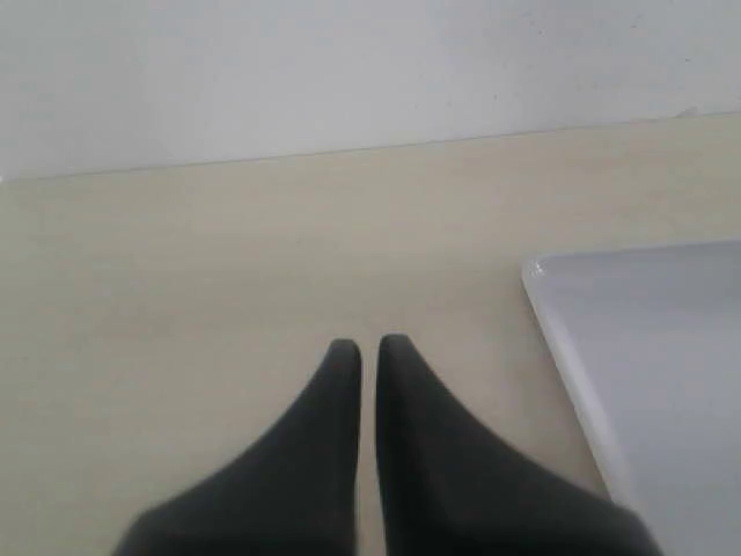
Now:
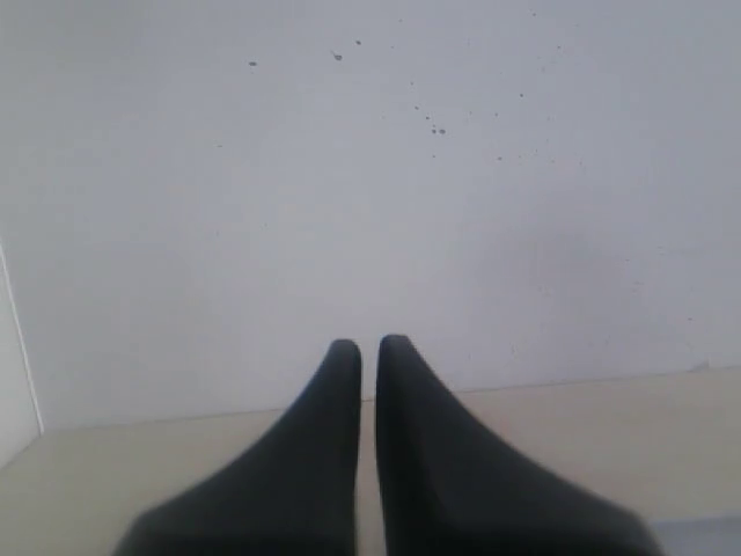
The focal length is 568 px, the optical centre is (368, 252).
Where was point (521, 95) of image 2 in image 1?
out of view
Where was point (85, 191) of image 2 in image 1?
out of view
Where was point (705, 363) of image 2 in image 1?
[694, 107]
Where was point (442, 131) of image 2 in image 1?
out of view
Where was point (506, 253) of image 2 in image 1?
out of view
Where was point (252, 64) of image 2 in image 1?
out of view
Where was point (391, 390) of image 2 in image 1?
on the gripper
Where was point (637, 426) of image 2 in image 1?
[614, 168]
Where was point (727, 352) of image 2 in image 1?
[719, 96]
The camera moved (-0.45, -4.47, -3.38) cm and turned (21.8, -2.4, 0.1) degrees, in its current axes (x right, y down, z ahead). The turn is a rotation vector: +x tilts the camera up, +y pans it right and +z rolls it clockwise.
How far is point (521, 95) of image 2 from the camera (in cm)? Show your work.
In image 1: out of view, so can't triangulate
Estimated depth ≈ 62.3 cm
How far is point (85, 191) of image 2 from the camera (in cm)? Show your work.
In image 1: out of view, so can't triangulate
Estimated depth ≈ 64.9 cm
